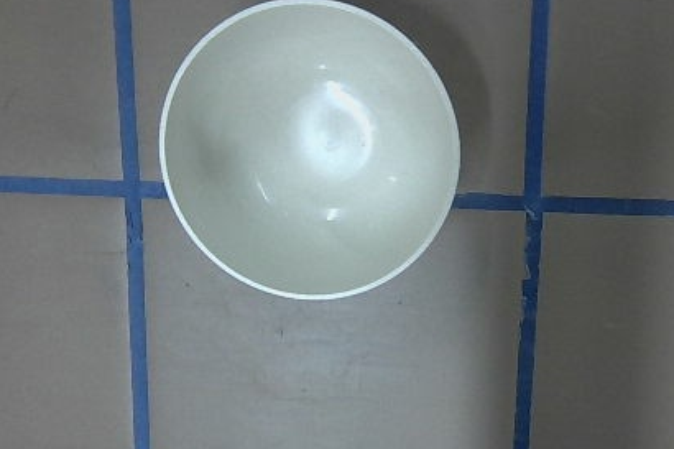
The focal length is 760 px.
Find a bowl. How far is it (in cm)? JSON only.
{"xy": [309, 152], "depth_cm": 45.0}
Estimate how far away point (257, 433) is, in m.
0.487
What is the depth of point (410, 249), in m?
0.400
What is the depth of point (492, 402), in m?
0.481
